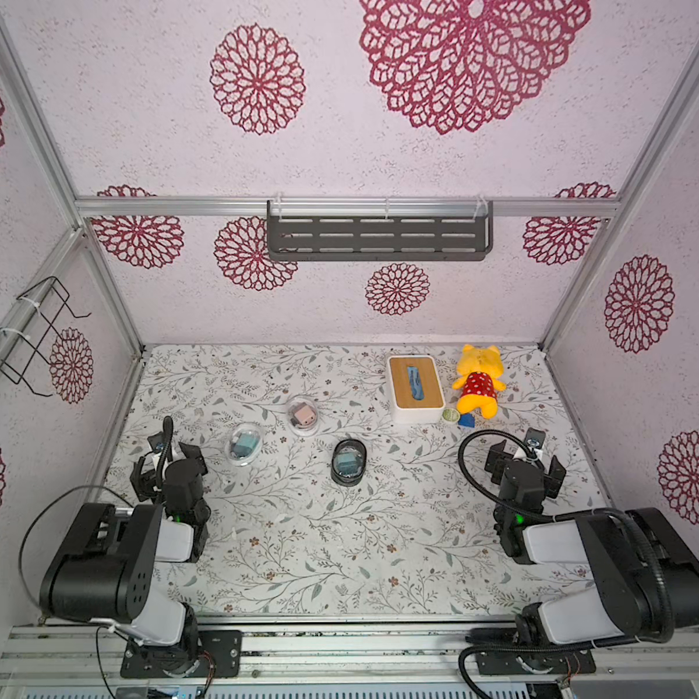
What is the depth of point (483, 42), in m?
0.740
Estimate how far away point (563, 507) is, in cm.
93.7
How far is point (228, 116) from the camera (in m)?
0.826
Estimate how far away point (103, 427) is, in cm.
112.1
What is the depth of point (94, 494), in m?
0.971
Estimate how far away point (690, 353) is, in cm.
79.9
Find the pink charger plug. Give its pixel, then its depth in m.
(304, 413), 1.060 m
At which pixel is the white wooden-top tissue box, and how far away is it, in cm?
(415, 388), 110.4 cm
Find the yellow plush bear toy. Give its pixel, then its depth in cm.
(480, 383), 106.2 cm
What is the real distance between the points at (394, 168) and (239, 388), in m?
0.640
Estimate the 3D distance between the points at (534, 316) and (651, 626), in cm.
91.8
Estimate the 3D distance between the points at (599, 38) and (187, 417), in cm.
110.7
